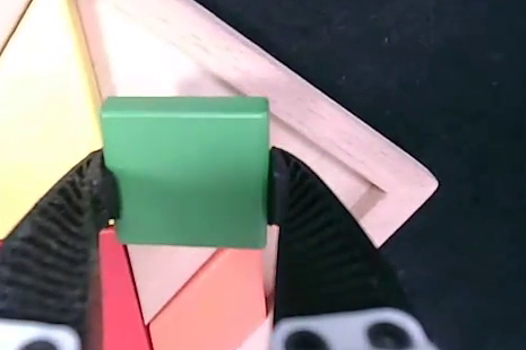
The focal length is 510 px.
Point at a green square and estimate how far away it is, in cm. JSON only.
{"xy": [184, 168], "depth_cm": 11.8}
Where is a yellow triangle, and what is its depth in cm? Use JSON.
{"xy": [14, 154], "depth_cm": 13.9}
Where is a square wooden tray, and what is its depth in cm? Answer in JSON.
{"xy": [307, 99], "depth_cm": 13.7}
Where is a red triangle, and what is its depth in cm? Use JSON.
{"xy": [120, 316], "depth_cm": 16.2}
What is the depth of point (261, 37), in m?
0.133
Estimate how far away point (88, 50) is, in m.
0.132
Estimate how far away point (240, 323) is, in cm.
16.3
